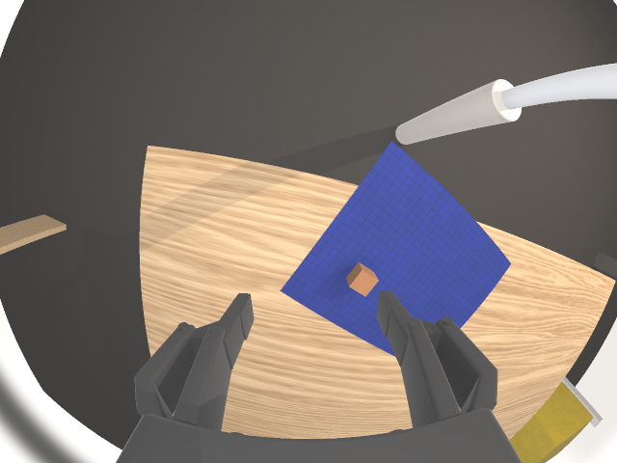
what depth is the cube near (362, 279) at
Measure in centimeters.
The depth is 39.6 centimeters.
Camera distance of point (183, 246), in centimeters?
Estimated at 43.0 centimeters.
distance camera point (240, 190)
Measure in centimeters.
Roughly 40.3 centimeters from the viewpoint.
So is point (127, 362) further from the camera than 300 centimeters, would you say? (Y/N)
N.
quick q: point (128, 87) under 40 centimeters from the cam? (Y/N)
N.
